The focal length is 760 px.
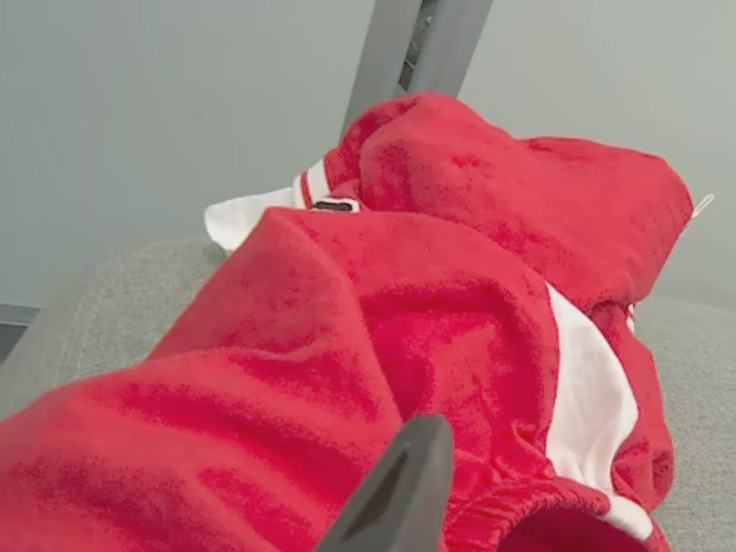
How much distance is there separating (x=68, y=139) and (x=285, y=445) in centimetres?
52.9

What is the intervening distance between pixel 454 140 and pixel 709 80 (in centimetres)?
44.9

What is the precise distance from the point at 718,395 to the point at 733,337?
0.255 feet

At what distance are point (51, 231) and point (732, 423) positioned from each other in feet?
1.790

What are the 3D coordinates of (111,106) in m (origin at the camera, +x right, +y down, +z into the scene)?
(-0.177, -0.118, 0.622)

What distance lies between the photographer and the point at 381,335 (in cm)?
21.0

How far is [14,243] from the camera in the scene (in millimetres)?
676

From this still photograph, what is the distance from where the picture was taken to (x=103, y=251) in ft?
2.250

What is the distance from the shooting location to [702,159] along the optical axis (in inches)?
26.86

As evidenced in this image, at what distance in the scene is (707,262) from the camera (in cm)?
75.7

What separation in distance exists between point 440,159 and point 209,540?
17.9 centimetres

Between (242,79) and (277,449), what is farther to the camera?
(242,79)

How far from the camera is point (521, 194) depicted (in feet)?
0.875

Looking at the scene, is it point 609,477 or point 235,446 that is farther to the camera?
point 609,477

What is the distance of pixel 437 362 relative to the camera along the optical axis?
7.89 inches

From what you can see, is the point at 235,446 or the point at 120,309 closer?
the point at 235,446

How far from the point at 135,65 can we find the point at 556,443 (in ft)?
1.626

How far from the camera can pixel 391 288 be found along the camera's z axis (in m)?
0.216

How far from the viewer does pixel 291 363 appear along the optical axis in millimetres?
172

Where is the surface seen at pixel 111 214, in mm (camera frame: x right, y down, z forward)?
(-195, -45, 670)

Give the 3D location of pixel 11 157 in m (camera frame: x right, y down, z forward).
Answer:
(-0.249, -0.082, 0.635)

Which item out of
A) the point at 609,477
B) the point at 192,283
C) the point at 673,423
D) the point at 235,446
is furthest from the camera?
the point at 192,283

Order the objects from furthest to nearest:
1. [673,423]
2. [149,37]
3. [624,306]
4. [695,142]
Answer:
1. [695,142]
2. [149,37]
3. [673,423]
4. [624,306]
